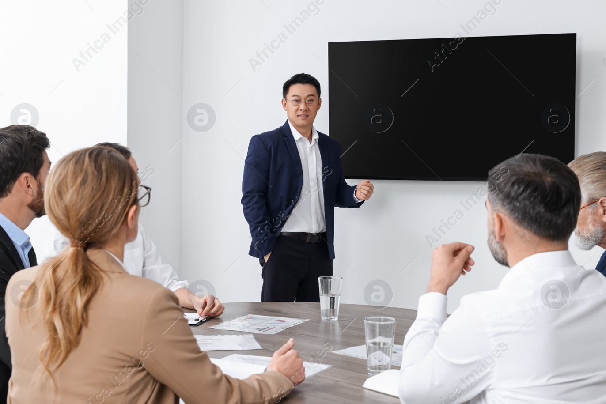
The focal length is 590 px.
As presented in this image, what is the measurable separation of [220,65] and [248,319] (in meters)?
2.62

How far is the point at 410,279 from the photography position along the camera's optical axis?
13.1ft

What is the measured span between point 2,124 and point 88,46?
0.82 m

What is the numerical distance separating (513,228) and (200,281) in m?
3.34

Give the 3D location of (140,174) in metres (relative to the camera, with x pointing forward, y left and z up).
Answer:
(3.91, 1.08, 0.19)

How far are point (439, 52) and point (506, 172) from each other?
101 inches

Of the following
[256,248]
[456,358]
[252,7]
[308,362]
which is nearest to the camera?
[456,358]

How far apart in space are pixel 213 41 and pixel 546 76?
2288 millimetres

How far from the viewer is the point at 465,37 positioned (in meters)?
3.74

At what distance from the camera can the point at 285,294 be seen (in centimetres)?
350

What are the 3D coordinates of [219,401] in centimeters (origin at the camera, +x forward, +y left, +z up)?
(122, 17, -41)

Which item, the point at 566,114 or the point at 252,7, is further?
the point at 252,7

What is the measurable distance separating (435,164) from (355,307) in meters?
1.71

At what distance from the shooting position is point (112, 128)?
3.81 m

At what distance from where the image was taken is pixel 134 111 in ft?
12.5

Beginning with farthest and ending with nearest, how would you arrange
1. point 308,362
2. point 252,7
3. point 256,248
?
point 252,7, point 256,248, point 308,362

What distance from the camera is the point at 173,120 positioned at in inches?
169

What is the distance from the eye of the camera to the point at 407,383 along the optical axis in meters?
1.28

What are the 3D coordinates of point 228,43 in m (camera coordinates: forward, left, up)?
(4.29, 0.55, 1.16)

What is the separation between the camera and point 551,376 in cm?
119

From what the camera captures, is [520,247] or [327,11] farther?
[327,11]

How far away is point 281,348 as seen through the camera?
60.7 inches
